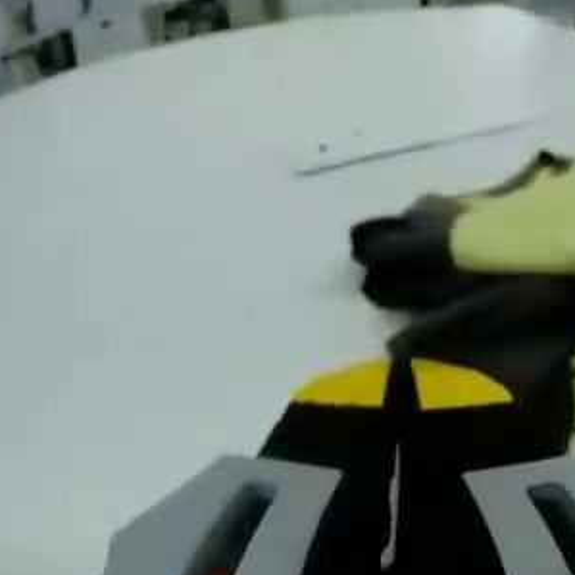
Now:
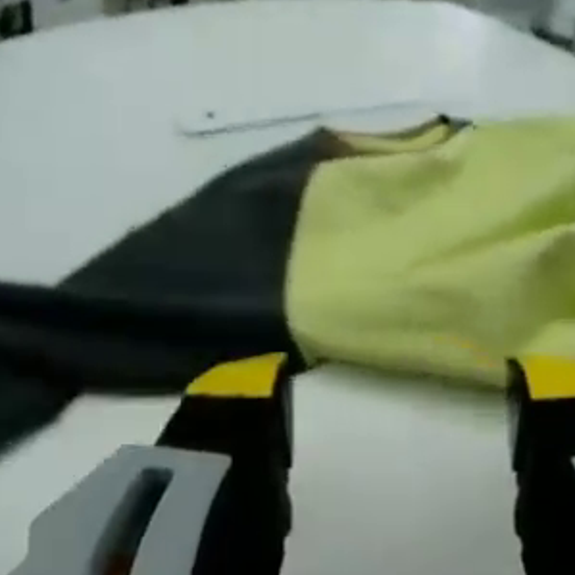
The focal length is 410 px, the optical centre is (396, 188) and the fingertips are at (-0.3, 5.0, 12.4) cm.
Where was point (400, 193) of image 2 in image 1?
[541, 230]
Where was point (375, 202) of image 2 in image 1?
[521, 248]
